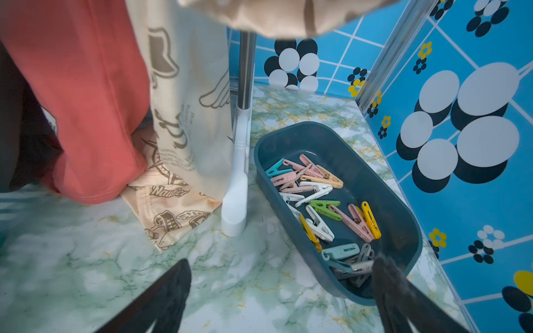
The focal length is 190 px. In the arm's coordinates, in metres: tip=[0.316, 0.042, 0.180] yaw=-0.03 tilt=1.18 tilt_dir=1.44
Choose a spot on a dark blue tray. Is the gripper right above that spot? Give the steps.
Dark blue tray: pixel (403, 219)
Going straight down, the gripper lands at: (245, 305)
Error right in the picture ≈ 0.214 m
Error up in the picture ≈ 0.096 m
Picture right, in the arm's axes = (cos(yaw), sin(yaw)) = (cos(-0.03), sin(-0.03)) = (1.000, -0.030)
Picture up, in the arm's axes = (-sin(yaw), cos(yaw)) = (0.030, 1.000)
Move = error right × picture right + error up × picture up = 0.214 × (1.000, -0.030) + 0.096 × (0.030, 1.000) = (0.217, 0.090) m
New position = tip + move = (0.316, 0.042) + (0.217, 0.090) = (0.533, 0.132) m
Length of the move = √(0.217² + 0.090²) = 0.235 m
Lined up (within 0.02 m)? 0.235 ≥ 0.02, so no
